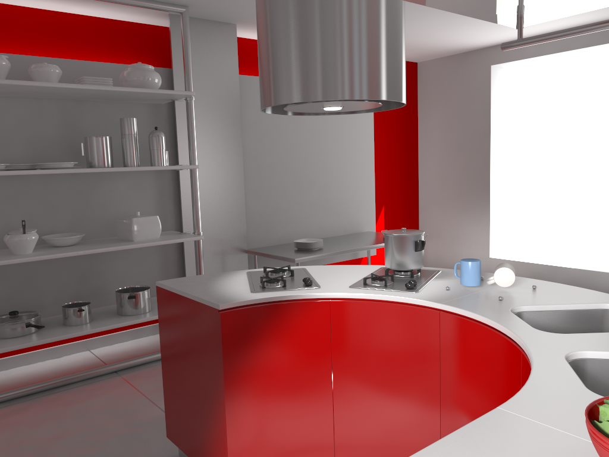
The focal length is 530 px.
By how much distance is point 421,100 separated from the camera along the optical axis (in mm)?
6457

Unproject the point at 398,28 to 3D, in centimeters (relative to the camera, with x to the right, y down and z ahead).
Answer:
(38, -81, 214)

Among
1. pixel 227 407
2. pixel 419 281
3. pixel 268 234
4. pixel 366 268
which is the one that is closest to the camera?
pixel 227 407

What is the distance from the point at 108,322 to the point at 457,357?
2.45m

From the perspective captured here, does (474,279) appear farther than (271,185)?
No

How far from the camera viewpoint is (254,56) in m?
4.99

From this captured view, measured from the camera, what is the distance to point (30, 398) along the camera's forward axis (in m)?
3.34

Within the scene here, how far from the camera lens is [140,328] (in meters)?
4.46

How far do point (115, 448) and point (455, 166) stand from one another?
4793 mm

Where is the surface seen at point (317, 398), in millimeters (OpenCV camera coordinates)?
(56, 716, 2223)

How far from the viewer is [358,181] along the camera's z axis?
18.2 ft

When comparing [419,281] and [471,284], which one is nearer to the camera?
[471,284]

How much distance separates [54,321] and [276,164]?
2287 millimetres

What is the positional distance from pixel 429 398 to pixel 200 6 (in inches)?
127

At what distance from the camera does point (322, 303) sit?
217 centimetres

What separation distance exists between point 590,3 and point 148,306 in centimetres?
344

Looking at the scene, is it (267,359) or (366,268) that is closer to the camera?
(267,359)

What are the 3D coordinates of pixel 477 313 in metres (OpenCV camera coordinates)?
(0.59, 0.29, 1.80)

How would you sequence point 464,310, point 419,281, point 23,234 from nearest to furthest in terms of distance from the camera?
1. point 464,310
2. point 419,281
3. point 23,234

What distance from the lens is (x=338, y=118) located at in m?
5.31

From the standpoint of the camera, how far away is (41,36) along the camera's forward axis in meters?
3.85

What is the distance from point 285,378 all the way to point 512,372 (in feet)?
3.10

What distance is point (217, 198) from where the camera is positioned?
4433 millimetres
